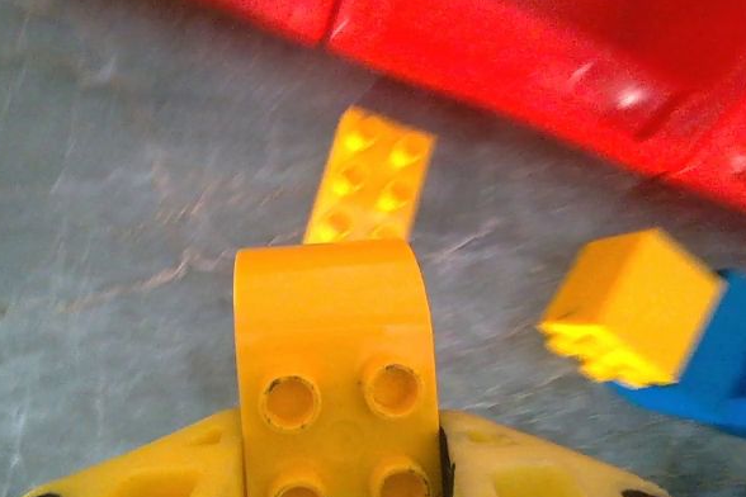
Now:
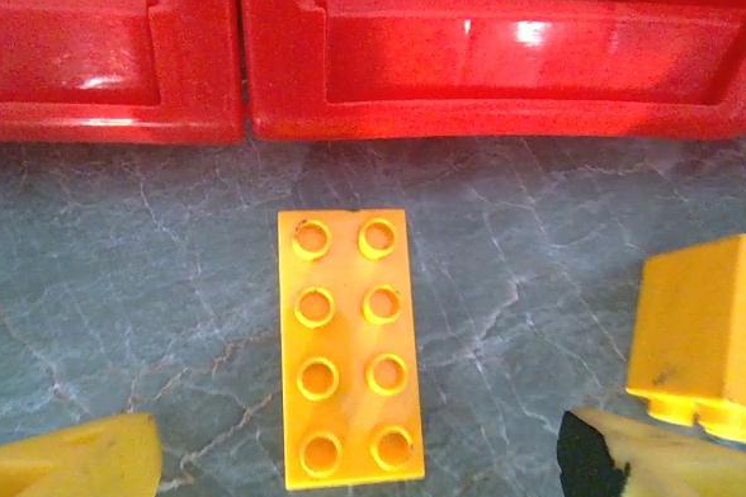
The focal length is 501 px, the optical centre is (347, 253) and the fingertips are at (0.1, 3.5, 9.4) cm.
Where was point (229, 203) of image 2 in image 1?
[312, 93]
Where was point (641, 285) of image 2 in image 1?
[580, 257]
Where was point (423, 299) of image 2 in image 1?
[424, 208]
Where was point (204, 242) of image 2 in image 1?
[286, 113]
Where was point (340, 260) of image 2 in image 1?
[377, 156]
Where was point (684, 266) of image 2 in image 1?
[609, 247]
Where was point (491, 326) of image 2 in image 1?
[465, 244]
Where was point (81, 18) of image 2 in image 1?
out of view
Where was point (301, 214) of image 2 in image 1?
[359, 118]
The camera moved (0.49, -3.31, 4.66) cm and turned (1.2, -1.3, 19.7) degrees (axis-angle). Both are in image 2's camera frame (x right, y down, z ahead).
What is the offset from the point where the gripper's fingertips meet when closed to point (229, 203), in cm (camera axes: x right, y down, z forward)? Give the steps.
Match in image 1: (312, 93)
Lens distortion: small
Without the rotation = (312, 93) rotated by (-1.2, 1.3, -19.7) degrees = (274, 124)
Disparity in y = 124 − 203 = -79 px
Pixels from centre = 124 − 253 = -129 px
Depth = (focal length × move down − pixels from centre × move ahead) ÷ disparity = (501 × (-3.31) − (-129) × 4.66) ÷ (-79) = (-1658.31 − (-601.14)) ÷ (-79) = -1057.17 ÷ (-79) = 13.4 cm
Right of the camera = (x − centre x) × depth ÷ focal length = (229 − 347) × 13.4 ÷ 501 = -3.2 cm
Down from the camera = (y − centre y) × depth ÷ focal length = (203 − 253) × 13.4 ÷ 501 = -1.3 cm
From the fingertips = (right, down, depth) − fingertips = (-3.2, -1.3, 13.4) − (0.1, 3.5, 9.4) = (-3.3, -4.8, 4.0) cm
Between the fingers? no
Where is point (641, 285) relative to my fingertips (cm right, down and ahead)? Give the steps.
Match in image 1: (580, 257)
Lens distortion: small
Without the rotation = (580, 257) rotated by (-1.2, 1.3, -19.7) degrees = (583, 186)
Disparity in y = 186 − 285 = -99 px
Pixels from centre = 186 − 253 = -67 px
Depth = (focal length × move down − pixels from centre × move ahead) ÷ disparity = (501 × (-3.31) − (-67) × 4.66) ÷ (-99) = (-1658.31 − (-312.22)) ÷ (-99) = -1346.09 ÷ (-99) = 13.6 cm
Right of the camera = (x − centre x) × depth ÷ focal length = (641 − 347) × 13.6 ÷ 501 = 8.0 cm
Down from the camera = (y − centre y) × depth ÷ focal length = (285 − 253) × 13.6 ÷ 501 = 0.9 cm
From the fingertips = (right, down, depth) − fingertips = (8.0, 0.9, 13.6) − (0.1, 3.5, 9.4) = (7.9, -2.6, 4.2) cm
Between the fingers? no
